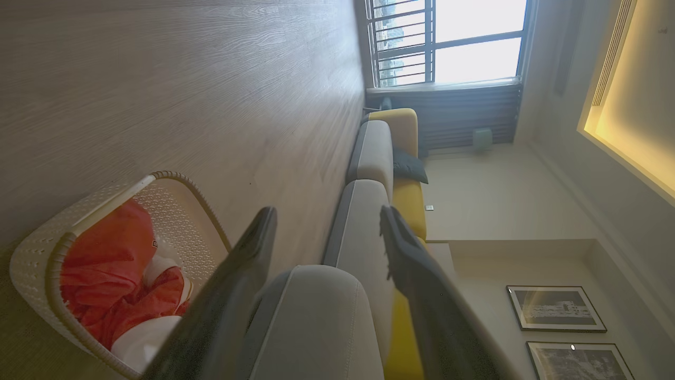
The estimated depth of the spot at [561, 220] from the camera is 236 cm.
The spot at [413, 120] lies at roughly 285 cm from the camera.
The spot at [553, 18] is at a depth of 254 cm.
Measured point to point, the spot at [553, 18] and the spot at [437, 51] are 122 cm apart.
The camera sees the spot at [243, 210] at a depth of 80 cm.
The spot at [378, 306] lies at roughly 116 cm from the camera.
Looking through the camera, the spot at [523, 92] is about 298 cm away.
